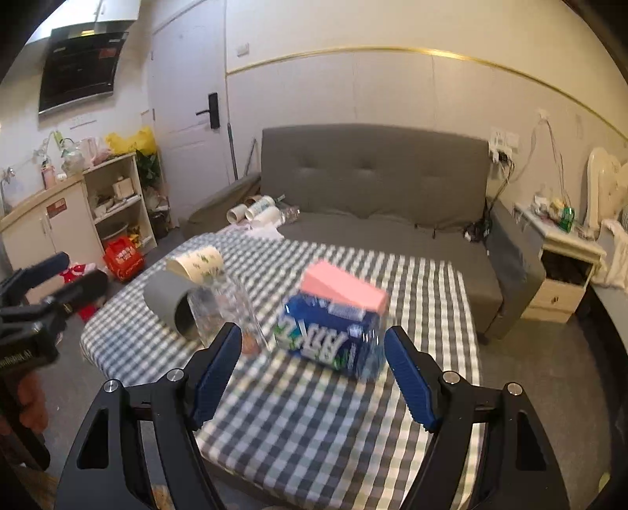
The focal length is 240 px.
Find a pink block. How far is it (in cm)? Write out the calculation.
Pixel: (345, 288)
Endpoints: (304, 273), (386, 299)
Size in the image = sqrt((386 - 304)^2 + (299 - 273)^2) = 86 px
Real size: about 10.0 cm
Distance = focal length * real size / size in the image = 240 * 10.0 / 86 = 27.9 cm
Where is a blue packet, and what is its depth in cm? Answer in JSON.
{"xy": [332, 339], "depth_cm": 20.6}
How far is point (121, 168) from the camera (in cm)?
135.2
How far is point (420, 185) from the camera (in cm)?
97.2
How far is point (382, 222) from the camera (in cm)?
105.4
